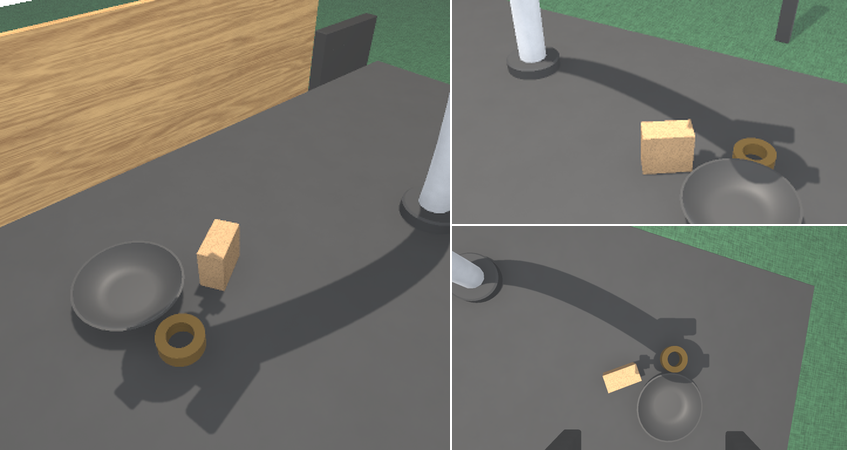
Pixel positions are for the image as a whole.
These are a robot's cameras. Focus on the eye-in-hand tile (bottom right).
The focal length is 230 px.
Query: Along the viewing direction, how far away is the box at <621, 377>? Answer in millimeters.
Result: ~411 mm.
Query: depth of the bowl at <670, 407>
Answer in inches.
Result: ~19.0 in.
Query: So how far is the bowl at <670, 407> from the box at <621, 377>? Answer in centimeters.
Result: ~14.0 cm.
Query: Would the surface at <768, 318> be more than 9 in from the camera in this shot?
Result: Yes.
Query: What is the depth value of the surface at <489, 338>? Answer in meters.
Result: ~0.431 m.
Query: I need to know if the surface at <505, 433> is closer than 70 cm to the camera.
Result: Yes.
